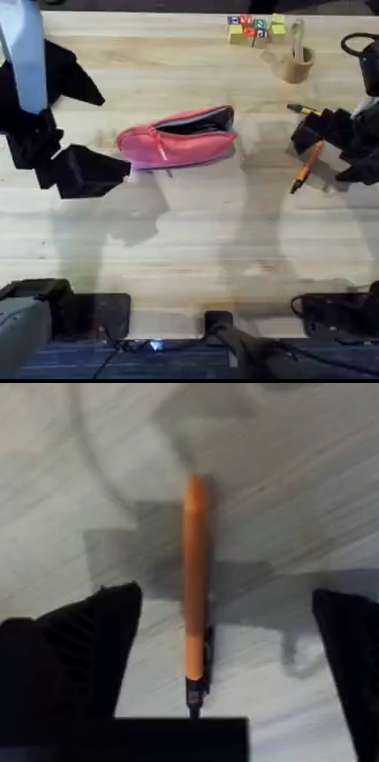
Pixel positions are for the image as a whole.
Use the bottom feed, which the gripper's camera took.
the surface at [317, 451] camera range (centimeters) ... 16.4
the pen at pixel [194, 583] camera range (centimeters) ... 19.7
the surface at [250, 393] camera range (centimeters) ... 15.8
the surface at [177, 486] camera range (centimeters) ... 18.3
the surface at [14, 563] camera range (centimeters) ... 22.2
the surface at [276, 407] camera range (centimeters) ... 15.8
